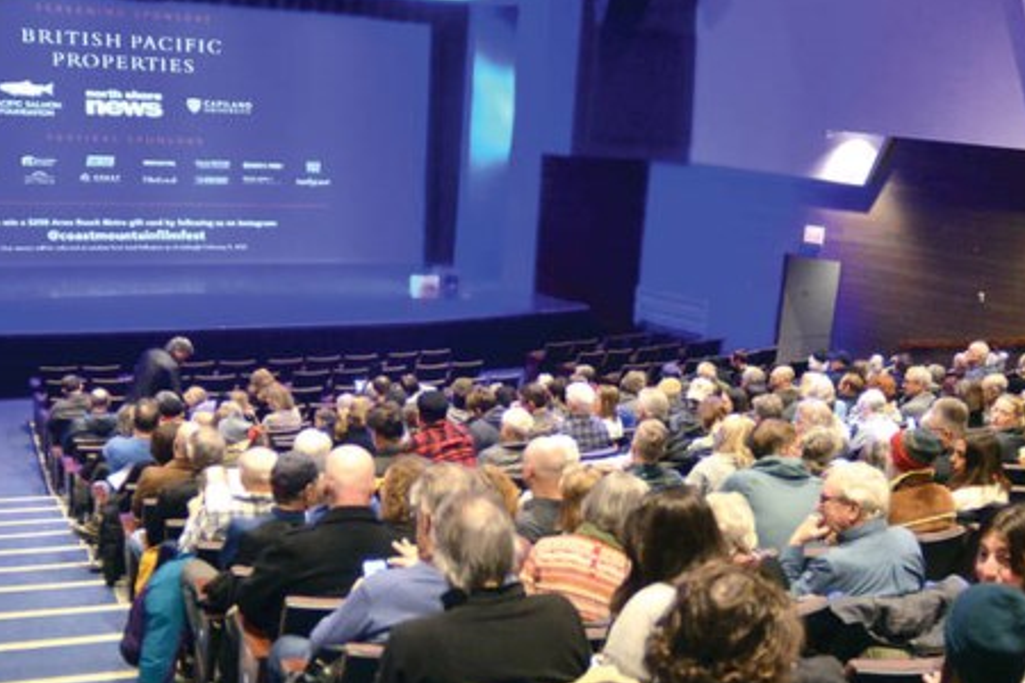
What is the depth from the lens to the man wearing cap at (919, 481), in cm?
461.3
